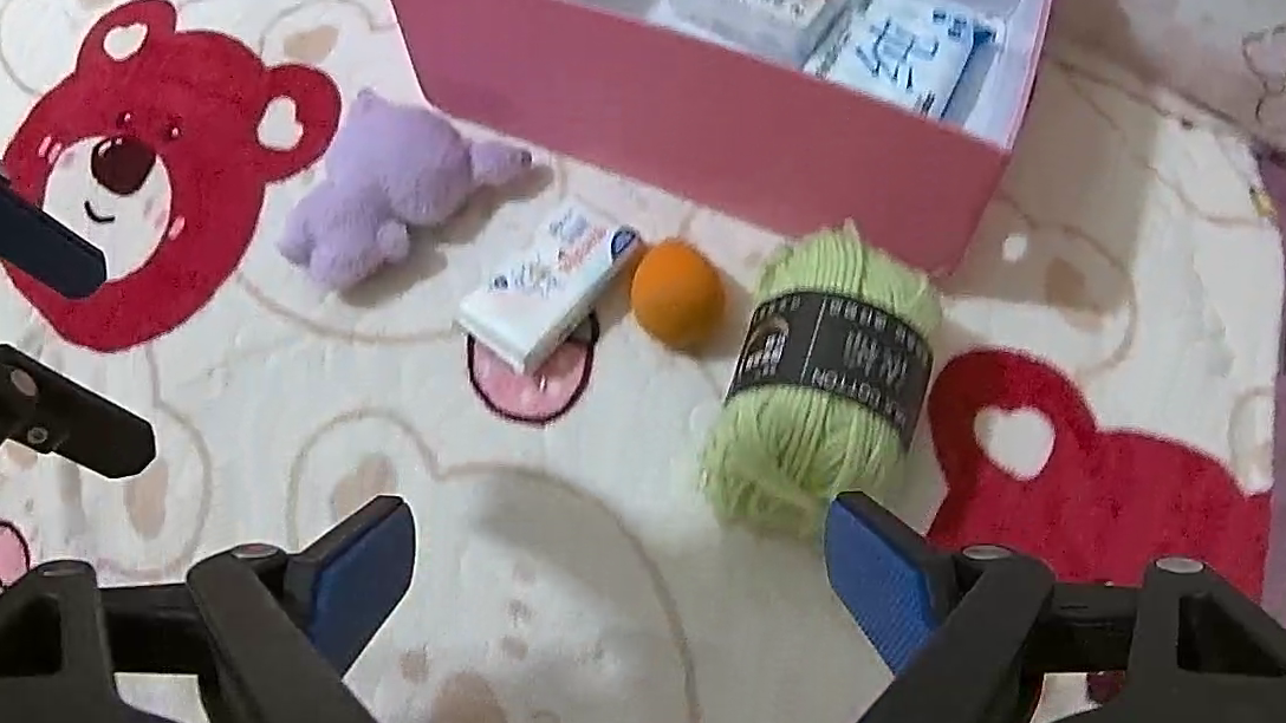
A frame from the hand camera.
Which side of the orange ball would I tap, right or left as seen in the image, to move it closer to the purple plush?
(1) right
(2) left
1
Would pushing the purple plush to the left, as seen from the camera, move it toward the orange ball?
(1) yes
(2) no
2
